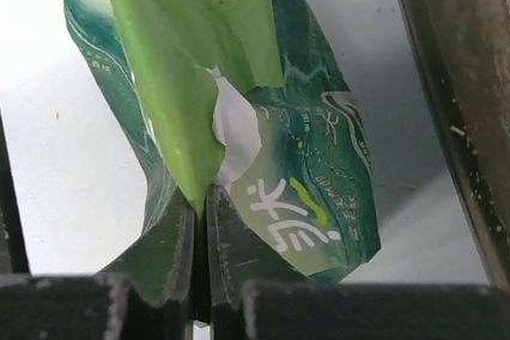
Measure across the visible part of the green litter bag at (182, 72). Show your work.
Real size ≈ 11.3 cm
Edges: (108, 101), (316, 22)
Size in the image = √((316 − 108)² + (101 − 22)²) = 222 px
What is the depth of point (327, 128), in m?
0.199
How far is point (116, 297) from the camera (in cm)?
3.4
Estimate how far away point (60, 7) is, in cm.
41.2
